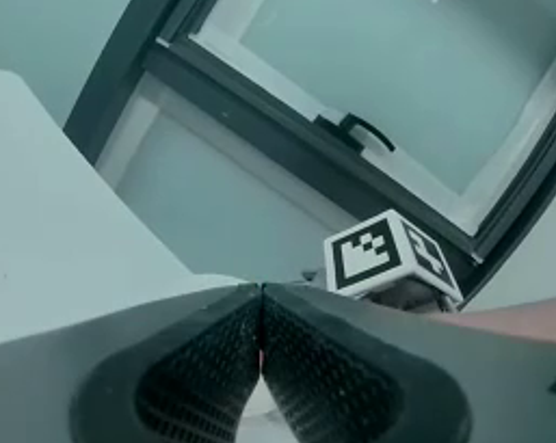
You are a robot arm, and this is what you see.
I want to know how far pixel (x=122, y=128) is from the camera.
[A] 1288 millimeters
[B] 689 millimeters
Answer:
B
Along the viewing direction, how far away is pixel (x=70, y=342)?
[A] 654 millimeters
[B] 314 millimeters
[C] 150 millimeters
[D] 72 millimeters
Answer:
D
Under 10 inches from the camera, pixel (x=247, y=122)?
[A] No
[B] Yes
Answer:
A
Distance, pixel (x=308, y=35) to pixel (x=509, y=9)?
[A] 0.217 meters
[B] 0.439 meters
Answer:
B
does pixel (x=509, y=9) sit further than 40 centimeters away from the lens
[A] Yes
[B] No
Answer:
A
